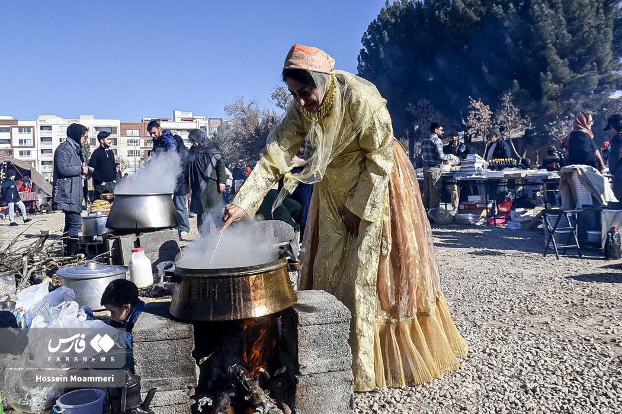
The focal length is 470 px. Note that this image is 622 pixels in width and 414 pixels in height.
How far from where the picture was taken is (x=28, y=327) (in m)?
3.33

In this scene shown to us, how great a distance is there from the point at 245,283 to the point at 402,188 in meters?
1.25

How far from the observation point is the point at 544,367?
3195 millimetres

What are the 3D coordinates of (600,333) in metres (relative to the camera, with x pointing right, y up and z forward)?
(2.33, -1.03, 3.82)

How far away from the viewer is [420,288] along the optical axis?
3.03 m

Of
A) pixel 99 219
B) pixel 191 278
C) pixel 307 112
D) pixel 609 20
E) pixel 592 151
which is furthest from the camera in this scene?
pixel 609 20

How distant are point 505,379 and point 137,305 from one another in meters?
2.57

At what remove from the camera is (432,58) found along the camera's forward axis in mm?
30641

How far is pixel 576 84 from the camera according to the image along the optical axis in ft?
85.1

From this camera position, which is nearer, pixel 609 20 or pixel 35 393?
pixel 35 393

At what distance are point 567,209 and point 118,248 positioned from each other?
7.48m

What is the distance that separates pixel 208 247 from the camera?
2.90m

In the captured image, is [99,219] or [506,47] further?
[506,47]

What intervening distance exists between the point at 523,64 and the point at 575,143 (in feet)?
65.3

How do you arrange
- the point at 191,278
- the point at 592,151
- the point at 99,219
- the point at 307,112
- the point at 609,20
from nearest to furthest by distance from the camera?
the point at 191,278, the point at 307,112, the point at 99,219, the point at 592,151, the point at 609,20

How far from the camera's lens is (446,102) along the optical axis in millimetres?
29891

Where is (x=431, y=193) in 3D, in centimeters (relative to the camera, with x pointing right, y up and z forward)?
(281, 31, 1103)

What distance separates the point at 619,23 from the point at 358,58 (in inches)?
701

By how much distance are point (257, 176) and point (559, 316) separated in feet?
10.3

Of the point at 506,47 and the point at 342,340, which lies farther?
the point at 506,47

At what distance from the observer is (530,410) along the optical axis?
2674 millimetres

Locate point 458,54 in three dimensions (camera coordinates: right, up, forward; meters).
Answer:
(9.09, 9.42, 29.27)

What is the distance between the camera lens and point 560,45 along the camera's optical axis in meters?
26.0
